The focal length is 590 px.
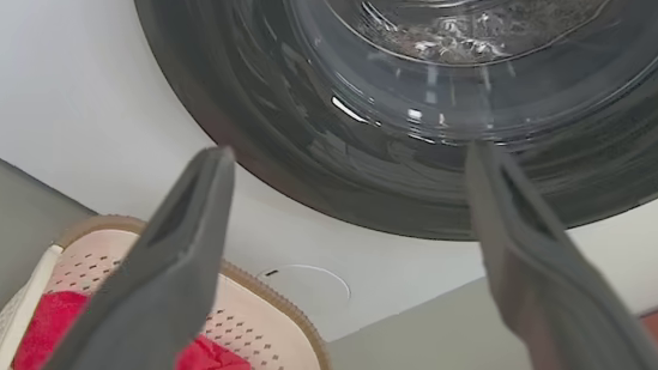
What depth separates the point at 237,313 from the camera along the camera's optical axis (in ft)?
2.182

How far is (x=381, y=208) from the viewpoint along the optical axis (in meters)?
0.602

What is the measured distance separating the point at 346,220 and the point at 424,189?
3.38 inches

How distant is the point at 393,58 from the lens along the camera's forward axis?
0.557 metres

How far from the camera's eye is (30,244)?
64.9 centimetres

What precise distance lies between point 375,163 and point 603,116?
0.737 feet

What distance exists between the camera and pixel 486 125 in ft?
1.907

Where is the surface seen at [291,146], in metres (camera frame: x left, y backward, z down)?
(0.035, -0.565, -0.038)

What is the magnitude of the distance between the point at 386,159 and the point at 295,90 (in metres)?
0.117

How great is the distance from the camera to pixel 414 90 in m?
0.574

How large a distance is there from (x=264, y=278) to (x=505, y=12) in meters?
0.433

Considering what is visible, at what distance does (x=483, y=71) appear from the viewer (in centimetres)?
56.2

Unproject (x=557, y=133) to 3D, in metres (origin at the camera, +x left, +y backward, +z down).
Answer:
(-0.228, -0.570, -0.051)

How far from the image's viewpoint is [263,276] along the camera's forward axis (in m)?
0.754

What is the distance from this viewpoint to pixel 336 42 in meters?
0.535

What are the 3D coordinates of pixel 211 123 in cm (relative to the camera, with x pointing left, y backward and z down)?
(11.0, -55.6, -5.9)
